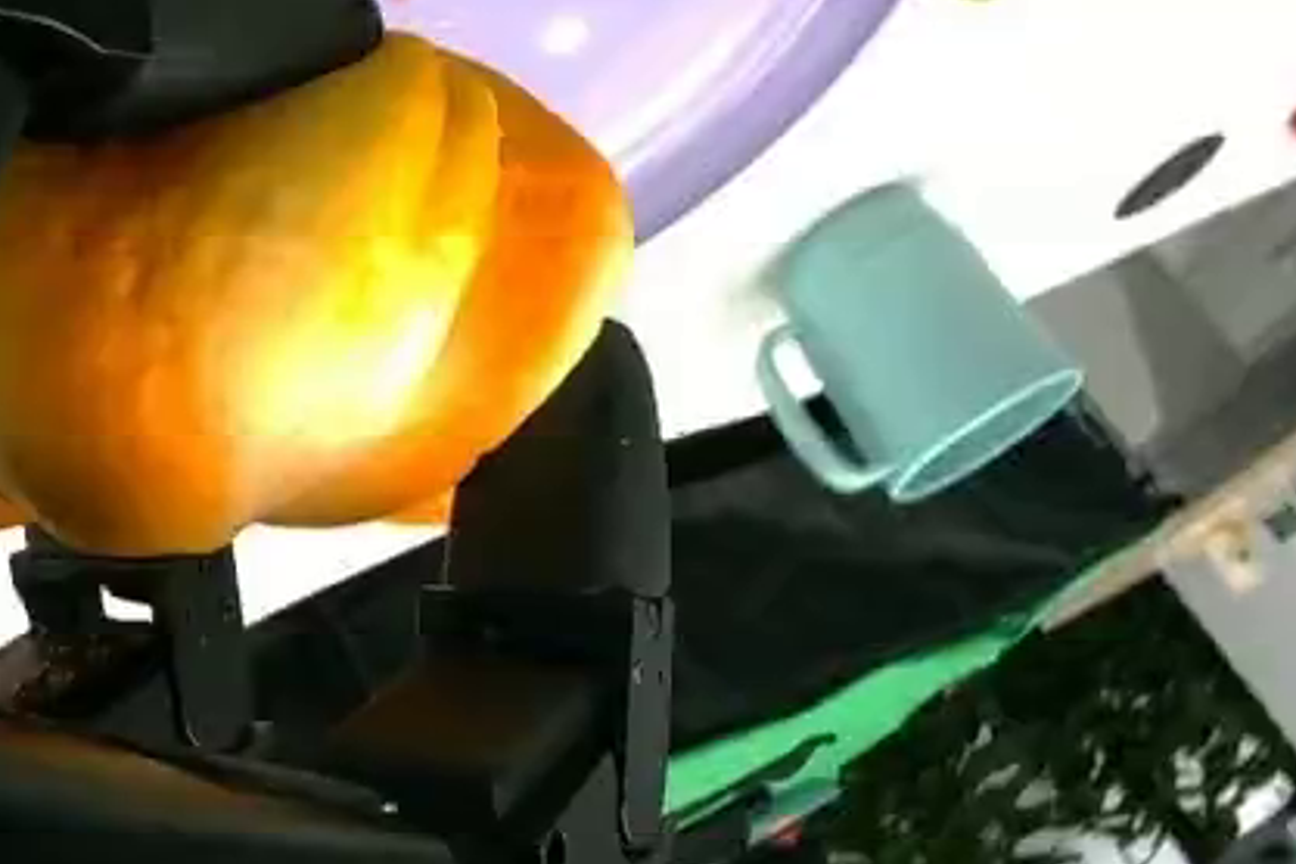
[request] need width of the mug at <937, 371>
A) 0.050m B) 0.092m
[reply] B) 0.092m
[request] Estimate how far from the lens the mug at <937, 371> is.
A) 0.418m B) 0.197m C) 0.888m
[reply] A) 0.418m
